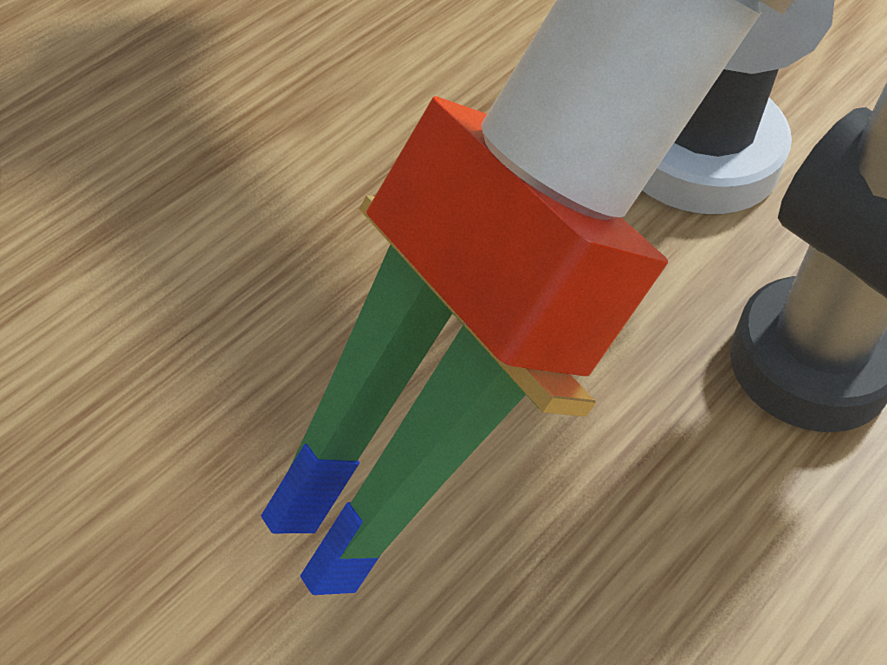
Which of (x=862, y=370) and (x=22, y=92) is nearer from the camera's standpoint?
(x=862, y=370)

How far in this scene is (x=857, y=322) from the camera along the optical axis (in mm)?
732

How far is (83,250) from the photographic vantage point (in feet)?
2.742

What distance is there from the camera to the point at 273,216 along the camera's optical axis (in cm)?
86.7

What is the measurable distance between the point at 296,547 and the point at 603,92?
0.439 m

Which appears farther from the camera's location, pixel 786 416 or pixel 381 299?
pixel 786 416

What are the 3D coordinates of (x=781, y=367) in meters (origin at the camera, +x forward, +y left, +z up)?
(0.770, -0.204, -0.021)

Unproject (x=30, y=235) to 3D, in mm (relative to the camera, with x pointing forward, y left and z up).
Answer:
(841, 272, 64)

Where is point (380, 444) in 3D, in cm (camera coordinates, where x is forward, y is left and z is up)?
(75.8, 3.7, -6.7)

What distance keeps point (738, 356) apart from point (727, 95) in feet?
0.579

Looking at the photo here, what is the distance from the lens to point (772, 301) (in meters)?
0.802

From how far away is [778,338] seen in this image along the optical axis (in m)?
0.784

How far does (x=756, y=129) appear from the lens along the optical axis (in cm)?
88.2

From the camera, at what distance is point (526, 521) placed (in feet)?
2.401

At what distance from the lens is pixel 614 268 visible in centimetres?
34.3

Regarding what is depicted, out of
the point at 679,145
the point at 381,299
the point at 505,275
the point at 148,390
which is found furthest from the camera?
the point at 679,145

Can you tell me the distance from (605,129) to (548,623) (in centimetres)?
41.6

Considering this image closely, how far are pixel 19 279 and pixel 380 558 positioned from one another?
0.304 meters

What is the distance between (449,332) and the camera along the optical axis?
0.814 metres

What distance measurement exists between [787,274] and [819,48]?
252 mm

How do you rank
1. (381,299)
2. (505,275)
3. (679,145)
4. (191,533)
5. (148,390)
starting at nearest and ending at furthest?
(505,275), (381,299), (191,533), (148,390), (679,145)

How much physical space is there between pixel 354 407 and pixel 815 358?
0.442 metres

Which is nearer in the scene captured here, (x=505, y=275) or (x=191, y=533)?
(x=505, y=275)
